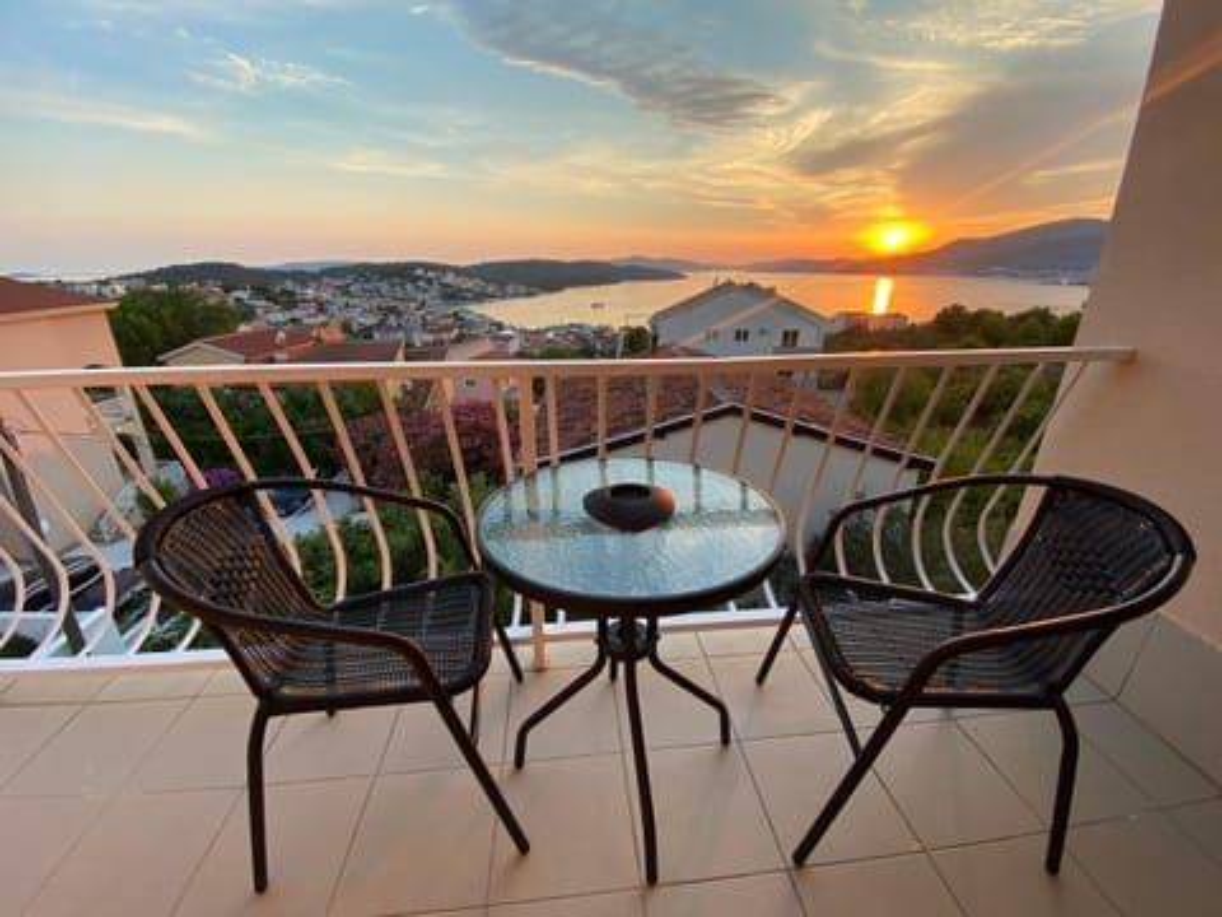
Input: how long the ashtray is (cm)?
Output: 15 cm
Input: distance camera the round glass table
Answer in cm.
Output: 91 cm
Input: Determine the distance from the ashtray at pixel (630,505) to the brown wicker chair at pixel (976,602). Answer in cm.
Output: 68 cm
